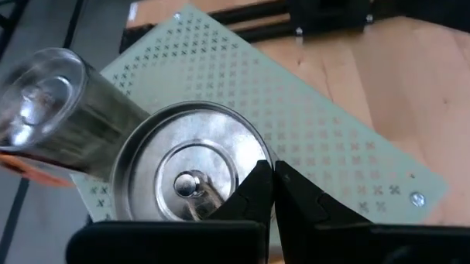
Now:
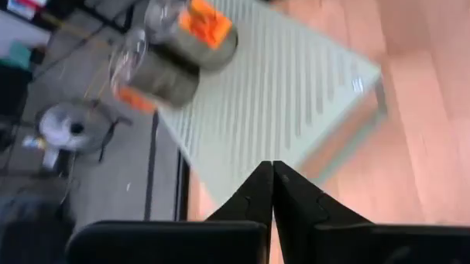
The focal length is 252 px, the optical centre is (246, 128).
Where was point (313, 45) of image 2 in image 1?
[344, 125]
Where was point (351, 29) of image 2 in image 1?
[334, 96]
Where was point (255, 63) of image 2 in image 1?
hidden
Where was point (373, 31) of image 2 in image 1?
[358, 104]
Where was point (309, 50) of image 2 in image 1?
[339, 131]
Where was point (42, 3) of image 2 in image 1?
out of view
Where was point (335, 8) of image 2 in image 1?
[315, 70]
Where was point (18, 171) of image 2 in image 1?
out of view
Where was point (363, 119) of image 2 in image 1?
hidden
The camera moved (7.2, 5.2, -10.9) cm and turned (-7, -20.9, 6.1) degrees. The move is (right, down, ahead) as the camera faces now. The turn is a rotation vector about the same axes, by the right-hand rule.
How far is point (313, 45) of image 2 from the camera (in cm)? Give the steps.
Same point in image 1: (344, 125)
Lens distortion: small
Without the rotation = (344, 125) rotated by (7, 20.9, -6.1) degrees = (473, 70)
Parallax in x = 473 - 313 = 160 px
Pixels from centre = 473 - 246 = 227 px
Depth = (focal length · move right - pixels from centre · move ahead) / parallax = (252 · 7.2 - 227 · (-10.9)) / 160 = (1814.4 - (-2474.3)) / 160 = 4288.7 / 160 = 26.8 cm
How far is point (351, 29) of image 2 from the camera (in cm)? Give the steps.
Same point in image 1: (334, 96)
Lens distortion: small
Without the rotation = (334, 96) rotated by (7, 20.9, -6.1) degrees = (456, 35)
Parallax in x = 456 - 351 = 105 px
Pixels from centre = 456 - 246 = 210 px
Depth = (focal length · move right - pixels from centre · move ahead) / parallax = (252 · 7.2 - 210 · (-10.9)) / 105 = (1814.4 - (-2289)) / 105 = 4103.4 / 105 = 39.1 cm
